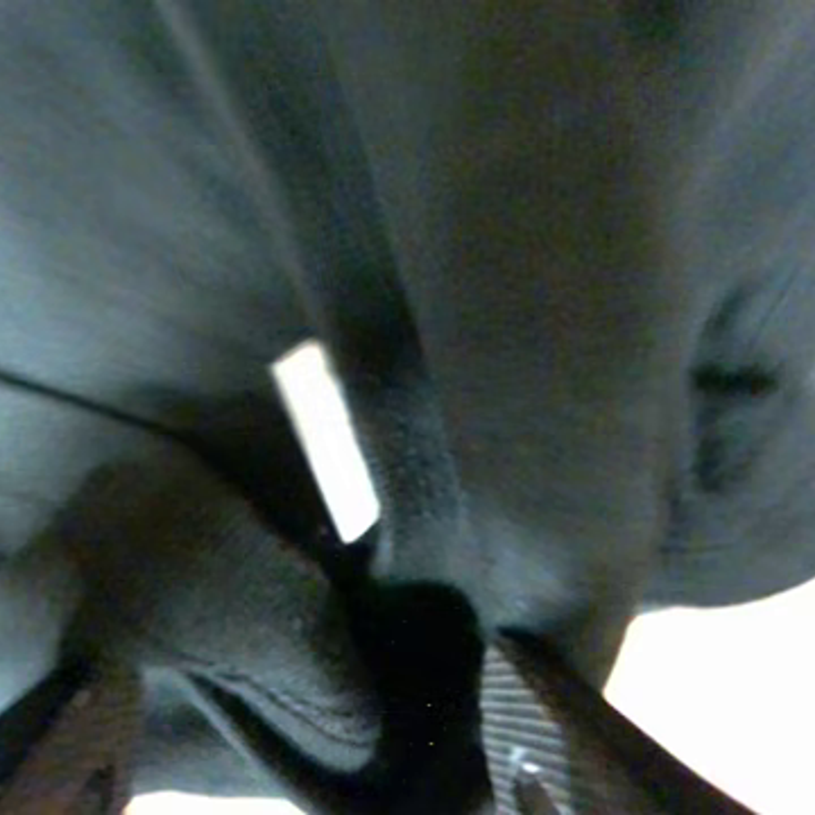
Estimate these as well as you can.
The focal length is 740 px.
How much lateral travel brings the tool tip in line with the black garment near x=650, y=290?
A: 6.1 cm to the right
B: 6.1 cm to the left
A

How far forward of the tool tip is the black garment near x=650, y=290, along the tool axis?
A: 5.6 cm
B: 18.7 cm
C: 3.1 cm
D: 10.3 cm
A

What is the vertical displacement of the black garment near x=650, y=290 from the gripper axis in the gripper's frame?
A: 3.5 cm down
B: 3.5 cm up
B

